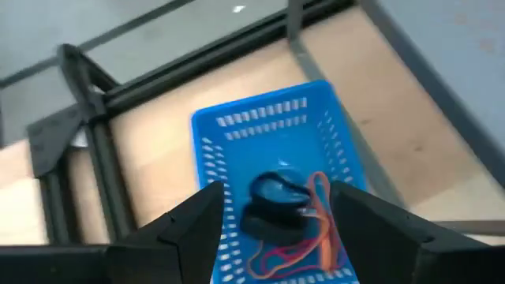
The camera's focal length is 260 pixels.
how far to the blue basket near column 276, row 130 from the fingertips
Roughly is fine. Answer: 132 mm
